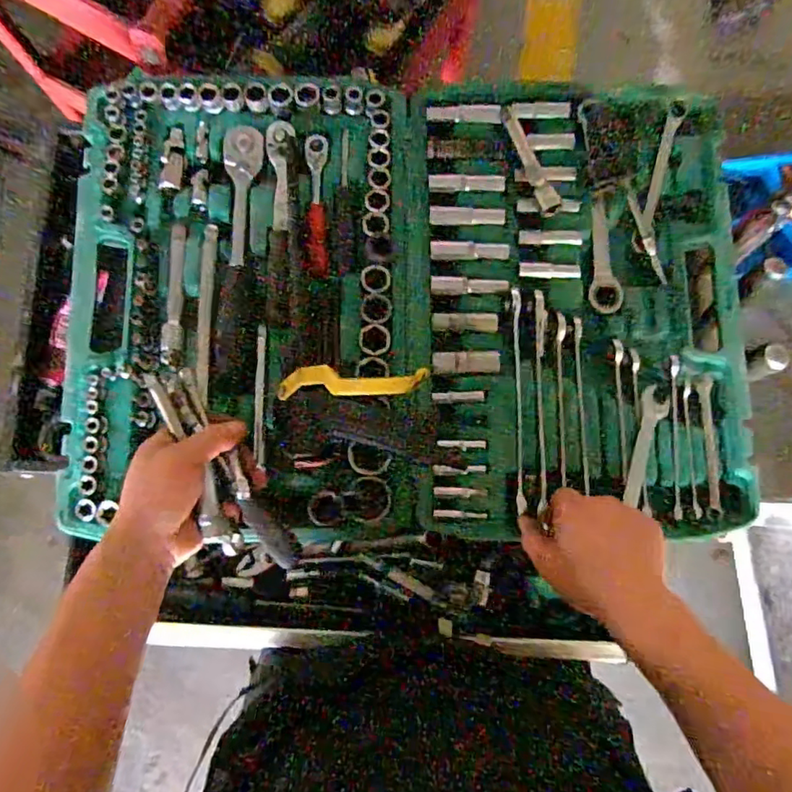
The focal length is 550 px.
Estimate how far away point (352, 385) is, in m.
0.490
